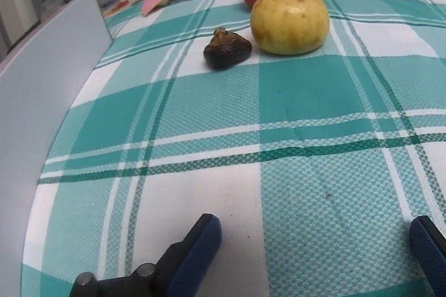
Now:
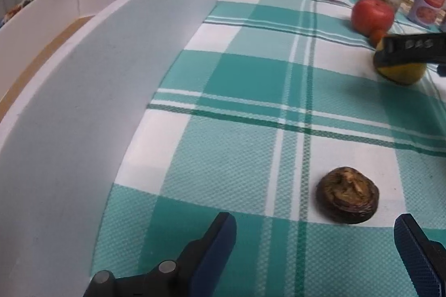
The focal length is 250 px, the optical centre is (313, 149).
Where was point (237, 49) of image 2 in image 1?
[108, 89]
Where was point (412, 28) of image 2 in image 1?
out of view
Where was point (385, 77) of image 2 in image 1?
[271, 54]
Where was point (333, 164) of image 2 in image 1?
[163, 211]
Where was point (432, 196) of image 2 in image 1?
[326, 234]
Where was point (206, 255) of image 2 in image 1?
on the gripper
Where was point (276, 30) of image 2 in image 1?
[154, 48]
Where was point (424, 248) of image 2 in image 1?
on the gripper
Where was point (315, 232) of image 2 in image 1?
out of view
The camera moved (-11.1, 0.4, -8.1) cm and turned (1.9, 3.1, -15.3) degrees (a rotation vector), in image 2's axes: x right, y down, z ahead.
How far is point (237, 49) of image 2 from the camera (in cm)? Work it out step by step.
In image 1: (108, 89)
Lens distortion: too large to triangulate
Estimated depth ≈ 26.2 cm
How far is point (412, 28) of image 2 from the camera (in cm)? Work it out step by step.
In image 1: out of view, so can't triangulate
Estimated depth ≈ 44.5 cm
